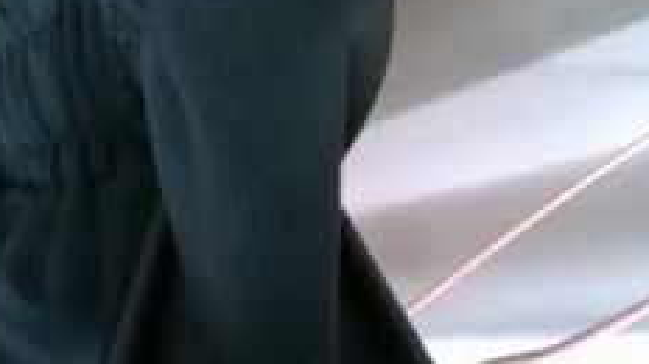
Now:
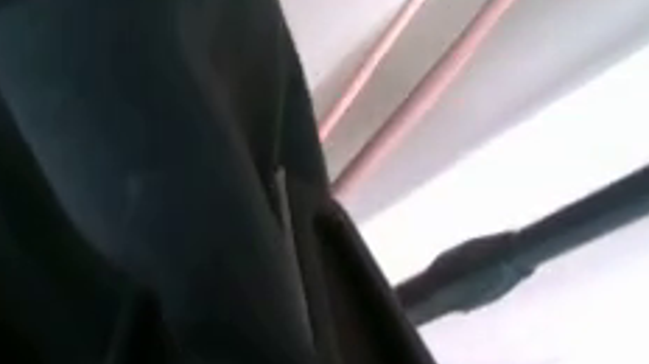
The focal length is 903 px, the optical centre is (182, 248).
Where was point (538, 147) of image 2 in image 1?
[493, 362]
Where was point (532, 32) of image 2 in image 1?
[525, 279]
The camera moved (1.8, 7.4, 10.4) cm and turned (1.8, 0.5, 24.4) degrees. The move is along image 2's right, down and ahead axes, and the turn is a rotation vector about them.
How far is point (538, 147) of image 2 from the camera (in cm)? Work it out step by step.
Match in image 1: (493, 362)
Lens distortion: small
Corrected for the turn = (493, 362) rotated by (-1.8, -0.5, -24.4) degrees = (510, 253)
Shift in y = 253 - 147 = 106 px
Pixels from centre = 253 - 248 = 5 px
Depth = (focal length * move down - pixels from centre * move ahead) / shift = (903 * 7.4 - 5 * 10.4) / 106 = (6682.2 - 52) / 106 = 6630.2 / 106 = 62.5 cm
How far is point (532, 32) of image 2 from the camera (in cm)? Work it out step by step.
Match in image 1: (525, 279)
Lens distortion: small
Corrected for the turn = (525, 279) rotated by (-1.8, -0.5, -24.4) degrees = (504, 164)
Shift in y = 164 - 32 = 132 px
Pixels from centre = 164 - 248 = -84 px
Depth = (focal length * move down - pixels from centre * move ahead) / shift = (903 * 7.4 - (-84) * 10.4) / 132 = (6682.2 - (-873.6)) / 132 = 7555.8 / 132 = 57.2 cm
